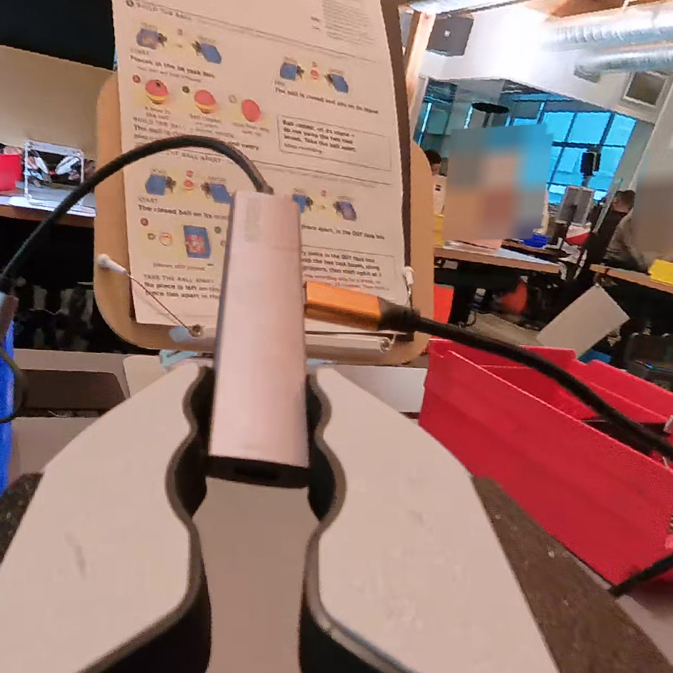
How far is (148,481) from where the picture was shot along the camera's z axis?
8.5cm

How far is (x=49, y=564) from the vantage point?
2.68 inches

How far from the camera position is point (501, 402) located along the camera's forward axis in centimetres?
54.0

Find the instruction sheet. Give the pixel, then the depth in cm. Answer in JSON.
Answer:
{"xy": [261, 86], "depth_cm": 56.0}

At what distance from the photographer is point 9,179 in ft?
5.595

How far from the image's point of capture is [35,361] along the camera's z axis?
58.8 centimetres

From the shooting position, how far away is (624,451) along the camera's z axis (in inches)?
17.15

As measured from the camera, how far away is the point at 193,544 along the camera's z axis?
74mm

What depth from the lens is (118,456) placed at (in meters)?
0.091
